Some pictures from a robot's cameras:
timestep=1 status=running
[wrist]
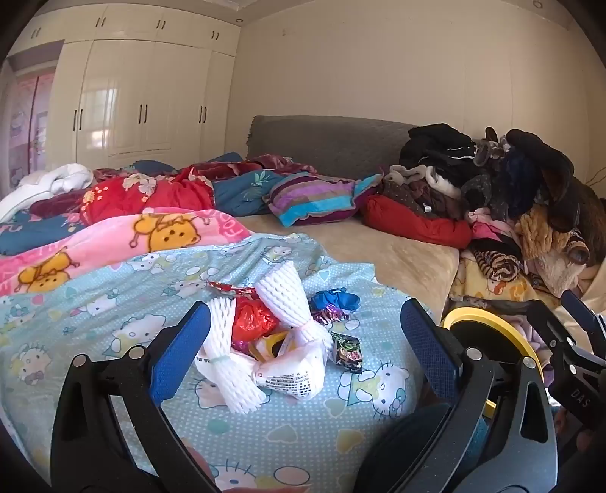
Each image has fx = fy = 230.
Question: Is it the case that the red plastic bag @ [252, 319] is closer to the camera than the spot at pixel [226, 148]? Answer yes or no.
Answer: yes

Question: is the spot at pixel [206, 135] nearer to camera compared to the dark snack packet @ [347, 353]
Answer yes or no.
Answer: no

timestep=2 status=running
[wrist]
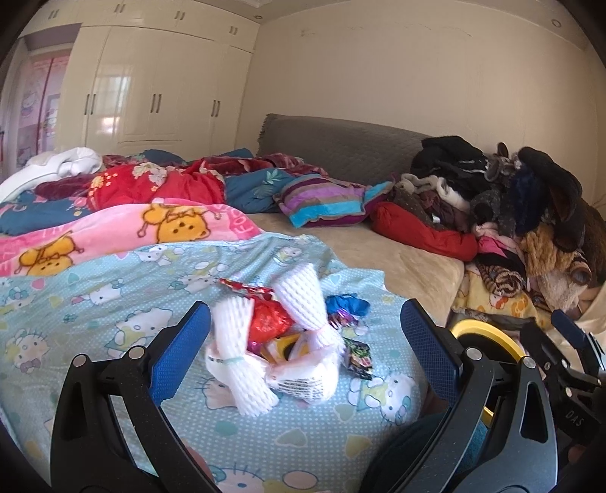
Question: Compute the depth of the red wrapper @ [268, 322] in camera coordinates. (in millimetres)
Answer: 260 millimeters

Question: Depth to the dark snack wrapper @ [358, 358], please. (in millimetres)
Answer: 290 millimeters

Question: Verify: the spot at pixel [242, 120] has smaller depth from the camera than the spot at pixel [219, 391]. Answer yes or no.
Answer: no

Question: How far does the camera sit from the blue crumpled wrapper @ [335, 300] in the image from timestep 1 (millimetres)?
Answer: 429 millimeters

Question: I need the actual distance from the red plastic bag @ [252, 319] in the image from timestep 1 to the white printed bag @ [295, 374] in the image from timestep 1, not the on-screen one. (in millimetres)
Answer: 84 millimeters

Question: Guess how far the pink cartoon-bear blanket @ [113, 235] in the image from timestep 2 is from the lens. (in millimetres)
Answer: 437 millimeters

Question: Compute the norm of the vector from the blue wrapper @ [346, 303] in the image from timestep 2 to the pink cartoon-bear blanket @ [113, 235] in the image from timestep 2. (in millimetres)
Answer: 569 millimeters

